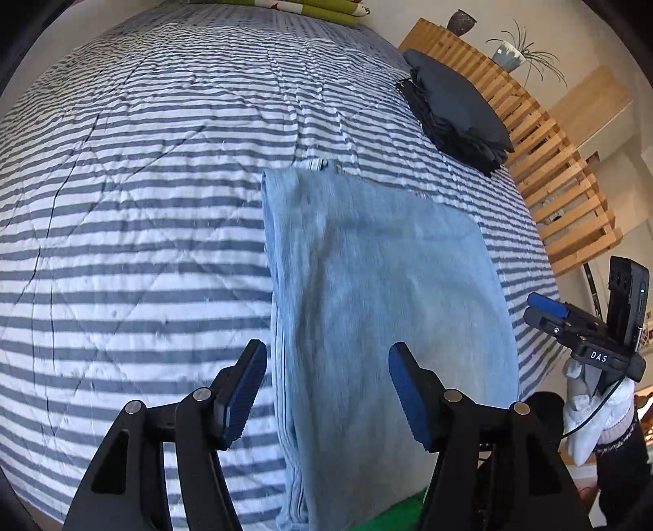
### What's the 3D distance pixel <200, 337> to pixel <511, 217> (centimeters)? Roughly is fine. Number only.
65

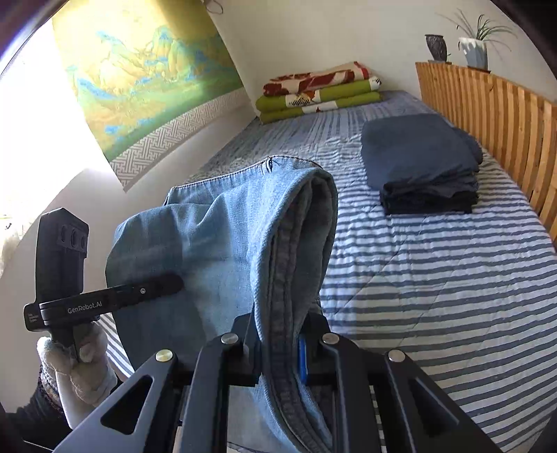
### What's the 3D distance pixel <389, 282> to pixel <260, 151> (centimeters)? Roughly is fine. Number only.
91

